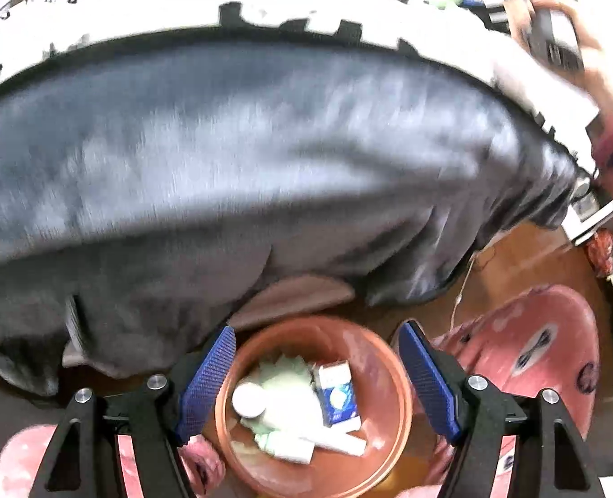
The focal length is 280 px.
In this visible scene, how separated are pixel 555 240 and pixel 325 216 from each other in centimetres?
155.0

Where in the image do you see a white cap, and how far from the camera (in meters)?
[250,401], 0.291 meters

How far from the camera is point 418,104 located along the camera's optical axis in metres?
0.123

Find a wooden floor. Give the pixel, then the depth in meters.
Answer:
(511, 272), 0.806 meters

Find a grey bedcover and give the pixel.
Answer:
(226, 168)

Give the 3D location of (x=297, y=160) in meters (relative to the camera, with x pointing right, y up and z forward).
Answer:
(-0.004, 0.037, 0.111)

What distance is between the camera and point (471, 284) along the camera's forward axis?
72.9 cm

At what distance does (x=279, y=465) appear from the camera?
1.063ft

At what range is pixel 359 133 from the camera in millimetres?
116

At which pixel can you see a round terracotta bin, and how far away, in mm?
(384, 444), 292 mm

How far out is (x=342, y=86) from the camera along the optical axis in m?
0.110

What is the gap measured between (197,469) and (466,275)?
0.817 m

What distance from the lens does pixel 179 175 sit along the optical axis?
93mm

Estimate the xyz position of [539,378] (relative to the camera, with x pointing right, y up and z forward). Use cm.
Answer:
(21.5, -11.9, 16.7)

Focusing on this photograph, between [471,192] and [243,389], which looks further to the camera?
[243,389]

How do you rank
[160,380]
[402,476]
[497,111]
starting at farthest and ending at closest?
[402,476] → [497,111] → [160,380]

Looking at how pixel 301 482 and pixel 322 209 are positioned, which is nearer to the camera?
pixel 322 209

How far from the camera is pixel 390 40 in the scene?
4.98 inches

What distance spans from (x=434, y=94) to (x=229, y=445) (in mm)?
352

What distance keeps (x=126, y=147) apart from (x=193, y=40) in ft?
0.185

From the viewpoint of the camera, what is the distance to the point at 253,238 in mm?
134
